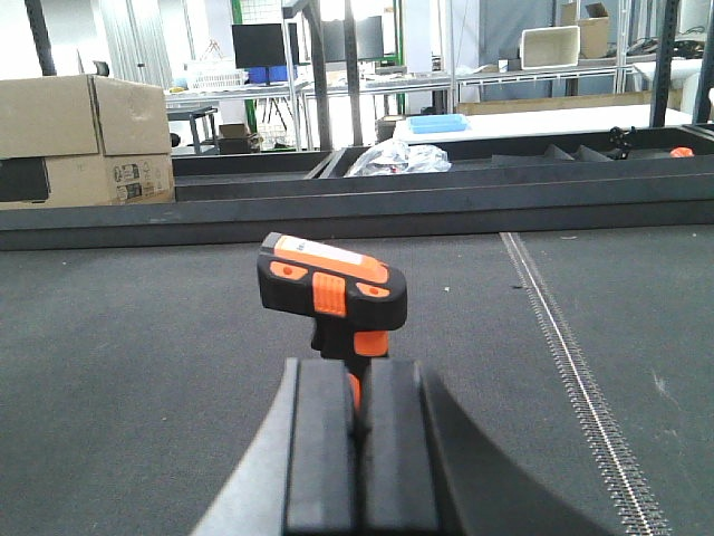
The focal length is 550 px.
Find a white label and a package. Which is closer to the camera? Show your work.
White label: pixel (293, 245), depth: about 37.9 cm
Package: pixel (85, 140), depth: about 96.1 cm
Comparison: 37.9 < 96.1
Closer to the camera: white label
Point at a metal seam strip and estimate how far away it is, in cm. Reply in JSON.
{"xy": [640, 514], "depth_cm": 37.6}
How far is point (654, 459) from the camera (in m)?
0.421
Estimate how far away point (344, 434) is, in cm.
9.2
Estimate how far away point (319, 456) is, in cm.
8.7
